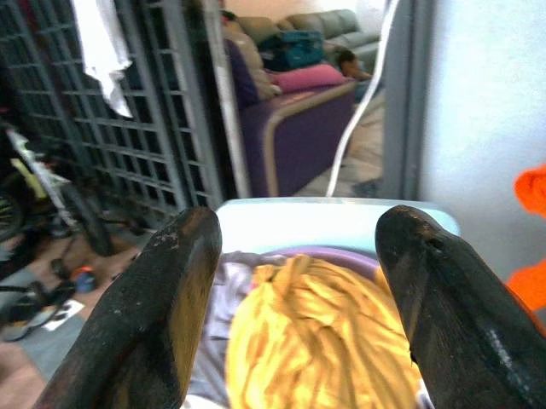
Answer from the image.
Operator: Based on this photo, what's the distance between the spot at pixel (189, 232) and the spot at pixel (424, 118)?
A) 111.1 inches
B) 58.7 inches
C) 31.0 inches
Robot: C
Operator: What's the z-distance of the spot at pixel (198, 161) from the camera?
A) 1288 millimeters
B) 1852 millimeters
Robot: A
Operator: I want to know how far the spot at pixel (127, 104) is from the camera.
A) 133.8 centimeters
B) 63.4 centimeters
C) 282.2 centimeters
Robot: A
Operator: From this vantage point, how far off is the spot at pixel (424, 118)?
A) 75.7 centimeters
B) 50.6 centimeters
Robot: A
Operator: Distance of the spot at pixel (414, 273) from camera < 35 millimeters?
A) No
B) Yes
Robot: A
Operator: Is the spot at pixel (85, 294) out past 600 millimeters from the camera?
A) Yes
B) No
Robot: A
